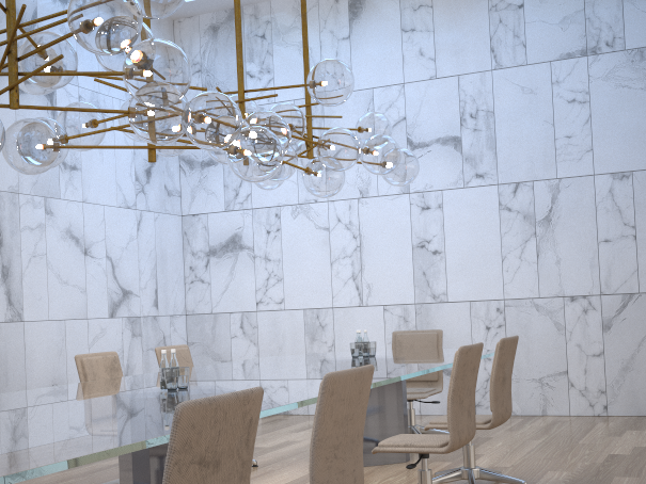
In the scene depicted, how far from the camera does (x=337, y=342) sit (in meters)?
11.0

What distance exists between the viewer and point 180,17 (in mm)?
12012

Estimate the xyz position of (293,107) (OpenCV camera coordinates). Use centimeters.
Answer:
(-20, -89, 627)

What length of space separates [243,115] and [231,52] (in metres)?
5.99

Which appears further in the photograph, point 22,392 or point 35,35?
point 22,392

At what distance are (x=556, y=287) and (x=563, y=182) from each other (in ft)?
3.62

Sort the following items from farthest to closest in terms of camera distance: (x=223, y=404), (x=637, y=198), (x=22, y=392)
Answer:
1. (x=637, y=198)
2. (x=22, y=392)
3. (x=223, y=404)

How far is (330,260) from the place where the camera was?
36.4ft

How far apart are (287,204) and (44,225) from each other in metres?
3.04

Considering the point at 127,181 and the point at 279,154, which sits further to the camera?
the point at 127,181

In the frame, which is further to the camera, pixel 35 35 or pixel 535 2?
pixel 535 2

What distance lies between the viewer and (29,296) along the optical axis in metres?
9.17

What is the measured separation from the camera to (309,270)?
11.2 m

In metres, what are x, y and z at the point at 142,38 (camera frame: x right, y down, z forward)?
(-0.82, -0.92, 4.30)

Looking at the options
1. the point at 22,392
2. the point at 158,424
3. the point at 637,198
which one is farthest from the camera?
the point at 637,198

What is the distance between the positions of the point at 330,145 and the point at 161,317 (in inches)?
232

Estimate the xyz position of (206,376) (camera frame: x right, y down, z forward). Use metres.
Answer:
(-0.74, 0.86, 5.95)

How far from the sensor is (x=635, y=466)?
22.3 ft

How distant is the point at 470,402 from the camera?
535 centimetres

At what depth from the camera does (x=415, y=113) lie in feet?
35.3

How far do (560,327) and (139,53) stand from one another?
7.17 metres

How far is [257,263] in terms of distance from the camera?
451 inches

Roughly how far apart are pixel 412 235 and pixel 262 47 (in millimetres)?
3004
